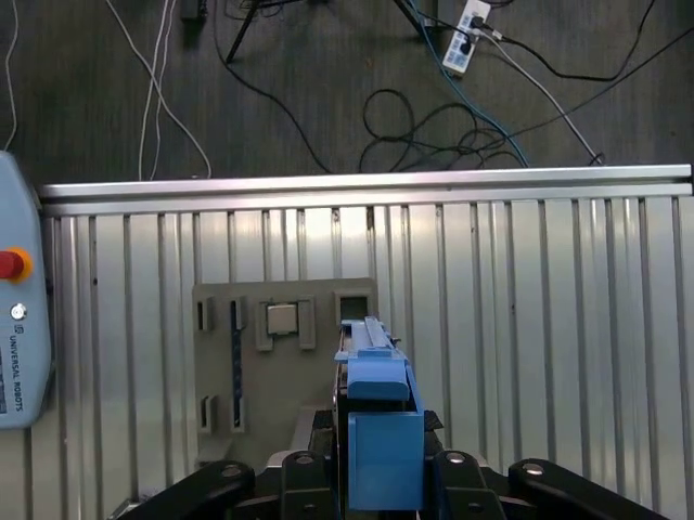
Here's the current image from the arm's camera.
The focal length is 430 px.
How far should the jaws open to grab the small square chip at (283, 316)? Around 3.3 cm
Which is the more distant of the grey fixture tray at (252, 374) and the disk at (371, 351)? The grey fixture tray
